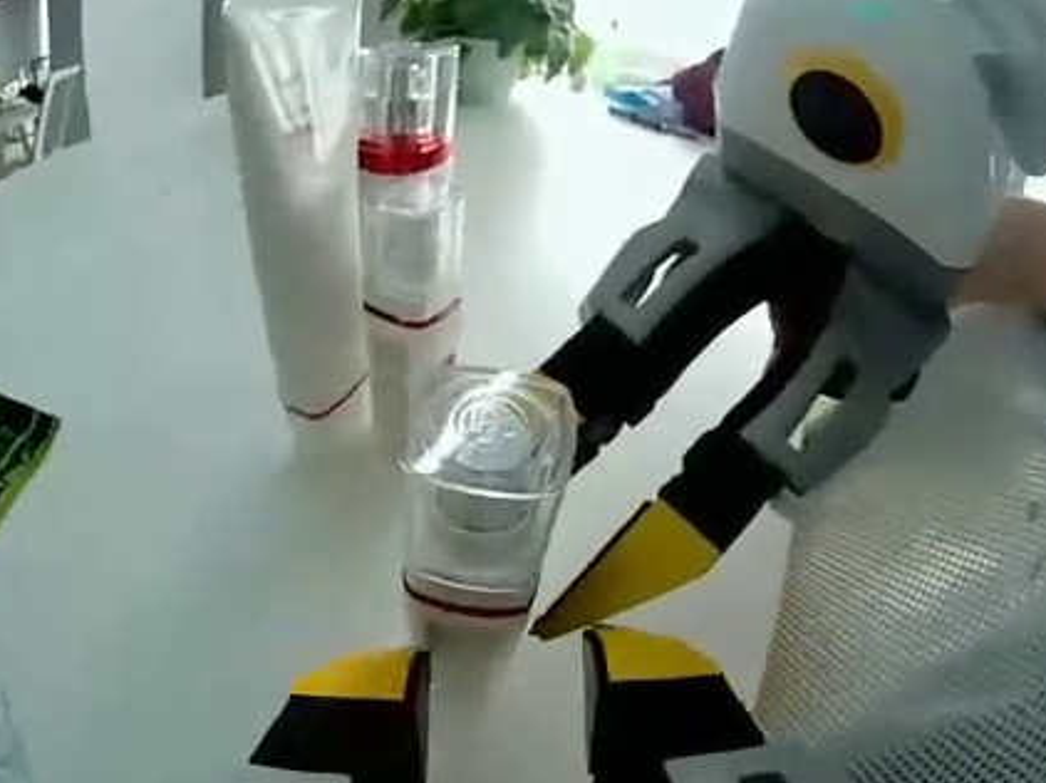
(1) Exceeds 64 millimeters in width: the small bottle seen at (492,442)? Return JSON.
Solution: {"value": false}
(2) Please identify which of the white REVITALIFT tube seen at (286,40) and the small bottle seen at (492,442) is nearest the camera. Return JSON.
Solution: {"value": "small bottle"}
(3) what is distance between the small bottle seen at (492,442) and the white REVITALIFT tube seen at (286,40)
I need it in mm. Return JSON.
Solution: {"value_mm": 128}
